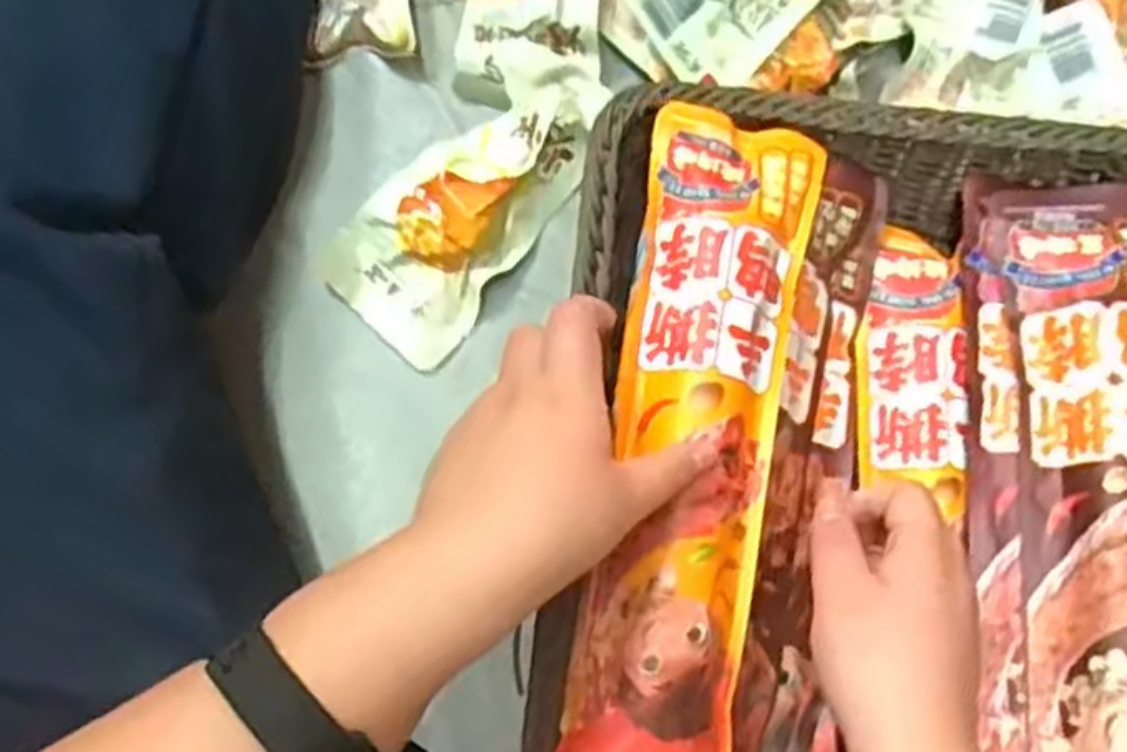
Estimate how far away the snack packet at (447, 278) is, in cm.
57.0
